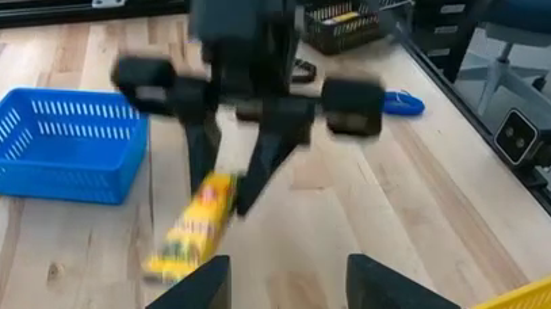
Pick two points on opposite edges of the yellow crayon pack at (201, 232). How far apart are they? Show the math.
True size ≈ 2.7 cm
Endpoints: (180, 218), (217, 243)
Size in pixels = √((217 - 180)² + (243 - 218)²) = 45 px
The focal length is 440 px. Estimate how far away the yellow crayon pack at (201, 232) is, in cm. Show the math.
Distance from the camera = focal length · true size / size in pixels = 440 · 2.7 / 45 = 26.4 cm
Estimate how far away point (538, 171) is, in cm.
42.9
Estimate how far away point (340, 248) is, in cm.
37.5
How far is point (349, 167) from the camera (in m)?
0.45
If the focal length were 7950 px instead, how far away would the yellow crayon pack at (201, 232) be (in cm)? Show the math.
Distance from the camera = focal length · true size / size in pixels = 7950 · 2.7 / 45 = 477.0 cm
